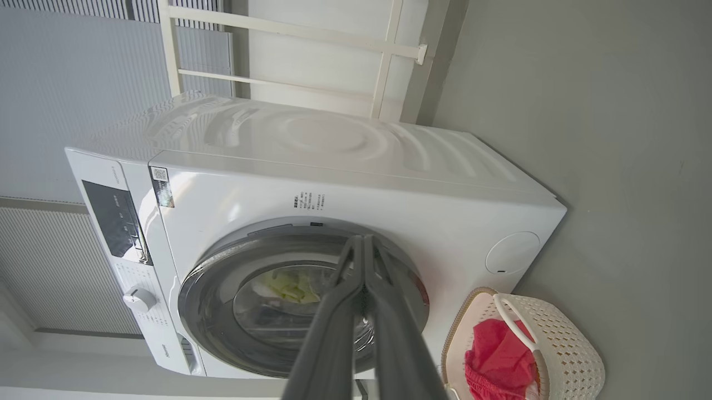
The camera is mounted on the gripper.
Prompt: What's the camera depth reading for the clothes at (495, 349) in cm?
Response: 43.8 cm.

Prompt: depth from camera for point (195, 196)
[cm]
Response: 35.4 cm or so.

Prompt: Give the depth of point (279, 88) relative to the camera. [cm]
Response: I'd say 104.3 cm.

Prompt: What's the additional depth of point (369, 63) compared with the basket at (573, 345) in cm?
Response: About 69.0 cm further away.

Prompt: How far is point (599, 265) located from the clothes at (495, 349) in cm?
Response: 20.1 cm or so.

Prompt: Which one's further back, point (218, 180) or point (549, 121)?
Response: Point (549, 121) is farther.

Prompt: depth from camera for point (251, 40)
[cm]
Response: Roughly 95.5 cm.

